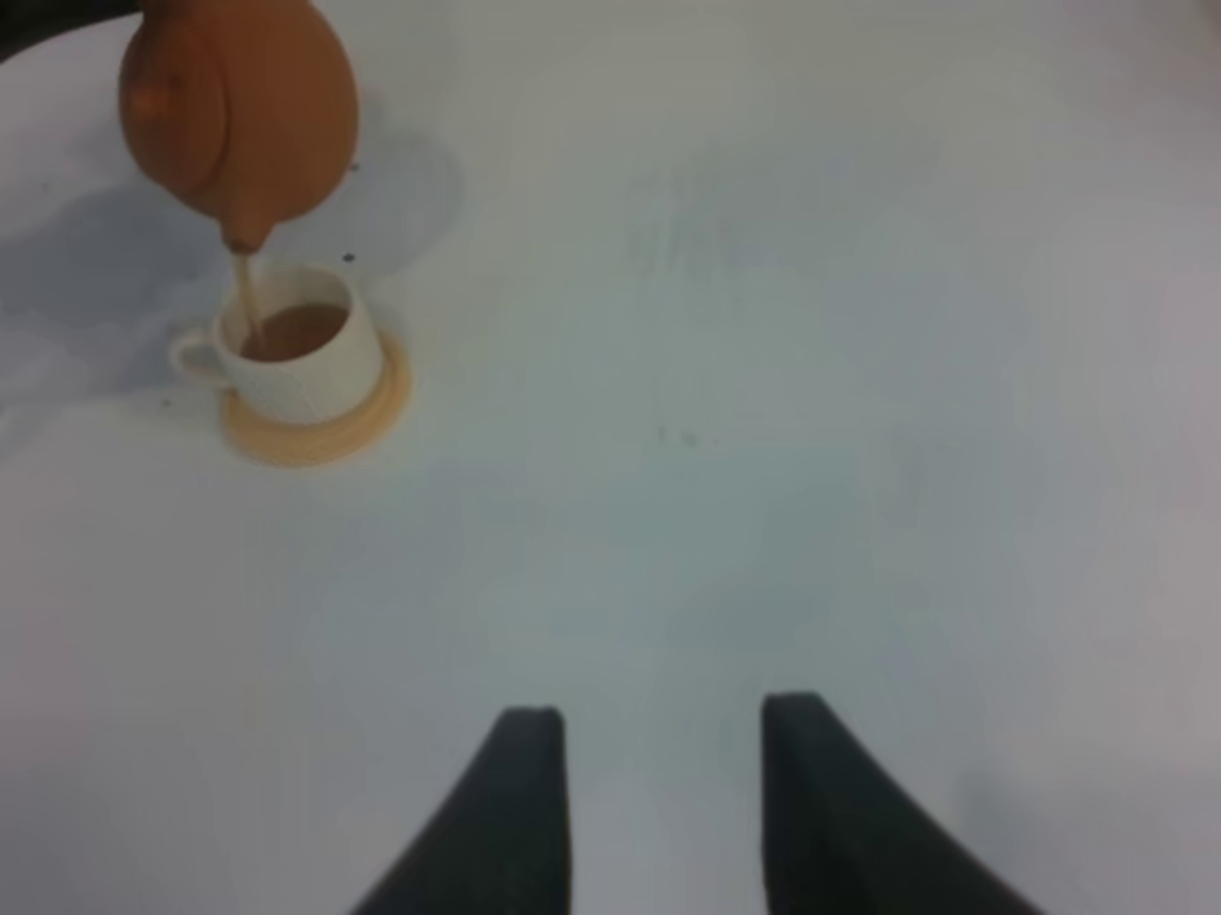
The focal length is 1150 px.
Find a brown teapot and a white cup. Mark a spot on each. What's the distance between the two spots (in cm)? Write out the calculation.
Brown teapot: at (239, 109), depth ≈ 37.8 cm
White cup: at (311, 389), depth ≈ 44.7 cm
Offset in the image plane ≈ 8.7 cm
Depth offset = 44.7 − 37.8 = 6.9 cm
Straight-line distance = √(offset in the image plane² + depth offset²) = √(8.7² + 6.9²) = 11.1 cm
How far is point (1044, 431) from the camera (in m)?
0.448
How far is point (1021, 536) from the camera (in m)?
0.420
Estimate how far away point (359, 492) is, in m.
0.456
